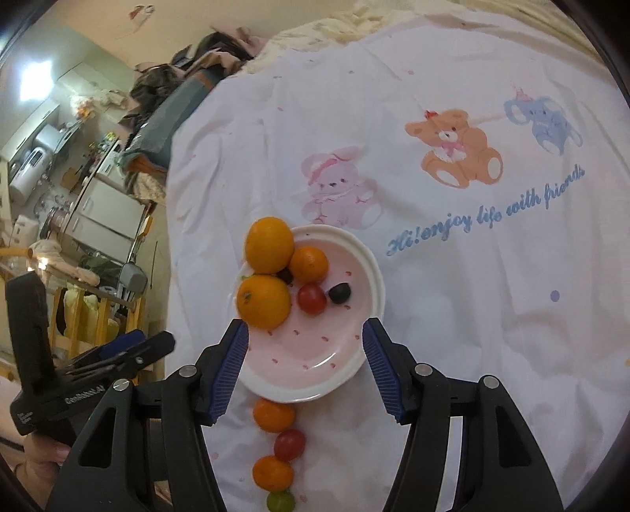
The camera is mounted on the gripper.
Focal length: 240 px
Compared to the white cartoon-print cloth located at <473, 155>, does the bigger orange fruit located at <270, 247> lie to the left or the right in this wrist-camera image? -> Left
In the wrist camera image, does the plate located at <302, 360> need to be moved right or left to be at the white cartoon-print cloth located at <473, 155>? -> Right
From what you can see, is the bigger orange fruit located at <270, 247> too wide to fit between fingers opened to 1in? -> Yes
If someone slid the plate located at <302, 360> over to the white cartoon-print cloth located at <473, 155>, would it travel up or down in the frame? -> Up
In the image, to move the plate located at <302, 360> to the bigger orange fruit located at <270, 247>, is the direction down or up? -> Up
